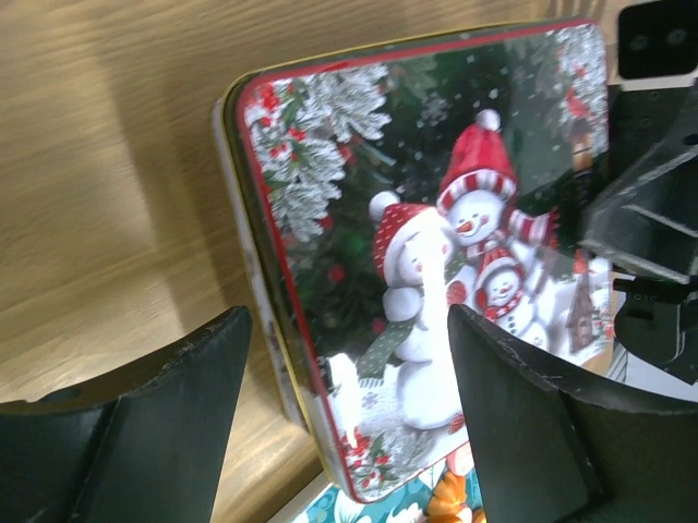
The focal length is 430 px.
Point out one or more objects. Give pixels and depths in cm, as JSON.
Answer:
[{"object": "orange flower-shaped cookie", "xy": [453, 496], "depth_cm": 33.2}]

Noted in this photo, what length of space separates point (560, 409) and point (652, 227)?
0.585ft

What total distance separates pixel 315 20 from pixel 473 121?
91 mm

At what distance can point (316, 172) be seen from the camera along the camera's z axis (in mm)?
133

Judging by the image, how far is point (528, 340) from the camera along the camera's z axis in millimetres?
200

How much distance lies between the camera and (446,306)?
0.563 ft

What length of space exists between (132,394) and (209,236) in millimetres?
111

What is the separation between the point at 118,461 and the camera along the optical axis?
0.066 meters

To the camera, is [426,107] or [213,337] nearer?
[213,337]

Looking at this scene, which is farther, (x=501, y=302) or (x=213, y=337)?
(x=501, y=302)

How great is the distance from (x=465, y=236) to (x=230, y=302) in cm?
10.4

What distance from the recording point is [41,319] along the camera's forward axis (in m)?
0.141

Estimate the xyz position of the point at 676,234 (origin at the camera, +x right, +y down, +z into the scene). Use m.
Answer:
(0.159, -0.015, 0.206)

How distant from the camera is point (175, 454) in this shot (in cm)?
8.7

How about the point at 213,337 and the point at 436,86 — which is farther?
the point at 436,86

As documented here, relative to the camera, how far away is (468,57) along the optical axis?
156mm

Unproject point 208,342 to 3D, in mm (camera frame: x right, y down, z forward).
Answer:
(-37, 20, 108)

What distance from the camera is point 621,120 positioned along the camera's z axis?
22.8 centimetres
